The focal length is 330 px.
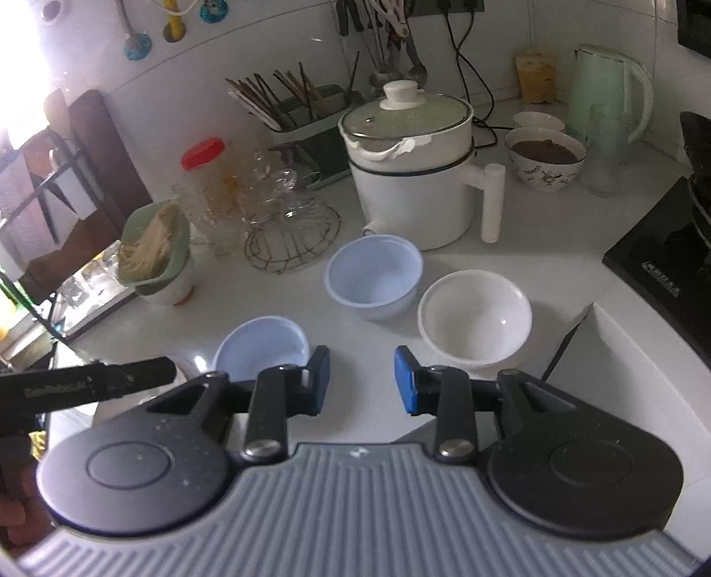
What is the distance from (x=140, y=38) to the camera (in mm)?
382

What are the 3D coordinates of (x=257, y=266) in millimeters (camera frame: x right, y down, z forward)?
(-165, -10, 514)

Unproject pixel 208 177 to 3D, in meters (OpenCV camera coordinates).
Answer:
(-0.264, -0.166, 0.517)

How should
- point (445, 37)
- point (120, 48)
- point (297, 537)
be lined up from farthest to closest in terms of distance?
point (445, 37)
point (120, 48)
point (297, 537)

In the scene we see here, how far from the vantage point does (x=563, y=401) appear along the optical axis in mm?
66

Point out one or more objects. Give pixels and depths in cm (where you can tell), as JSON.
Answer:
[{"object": "wide blue bowl", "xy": [261, 349], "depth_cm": 39.6}, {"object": "filled patterned bowl", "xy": [544, 160]}, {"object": "kettle", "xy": [609, 93], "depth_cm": 42.7}, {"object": "white bowl", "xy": [473, 322], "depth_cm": 36.5}, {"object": "stove", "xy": [666, 253]}, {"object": "deeper blue bowl", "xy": [373, 275], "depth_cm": 44.8}]

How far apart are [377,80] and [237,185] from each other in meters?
0.323

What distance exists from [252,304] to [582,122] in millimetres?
688

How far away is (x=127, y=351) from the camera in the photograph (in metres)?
0.445

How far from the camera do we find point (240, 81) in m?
0.470

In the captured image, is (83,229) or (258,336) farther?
(83,229)

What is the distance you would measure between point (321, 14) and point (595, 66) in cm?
55.2

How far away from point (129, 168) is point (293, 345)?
465mm

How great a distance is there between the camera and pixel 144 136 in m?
0.506

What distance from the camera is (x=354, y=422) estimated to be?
1.037 feet

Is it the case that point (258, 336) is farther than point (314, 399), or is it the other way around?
point (258, 336)

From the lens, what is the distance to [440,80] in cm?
69.8

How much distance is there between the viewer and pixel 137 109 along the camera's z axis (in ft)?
1.539
